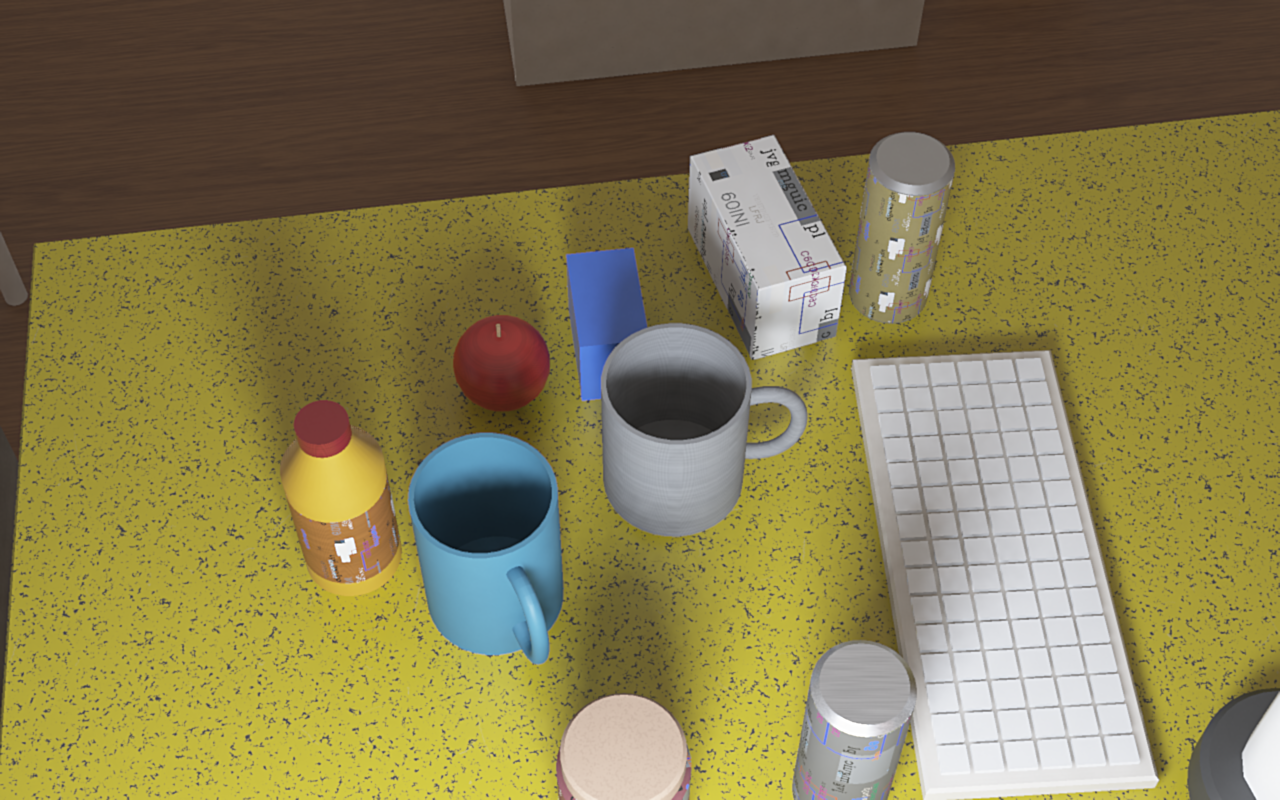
Q: Compute the depth of the can @ 900,226 in camera coordinates.
(A) 1.69 m
(B) 1.10 m
(C) 0.71 m
A: (B)
Q: Distance of the mug @ 484,516 from the lens?
(A) 0.60 m
(B) 1.06 m
A: (B)
Q: Give the depth of the bottle @ 340,501 relative to the camera.
(A) 0.44 m
(B) 0.30 m
(C) 0.98 m
(D) 0.66 m
A: (C)
Q: Now find how far the mug @ 484,516 is from the bottle @ 340,501.
(A) 0.16 m
(B) 0.05 m
(C) 0.07 m
(D) 0.11 m
A: (D)
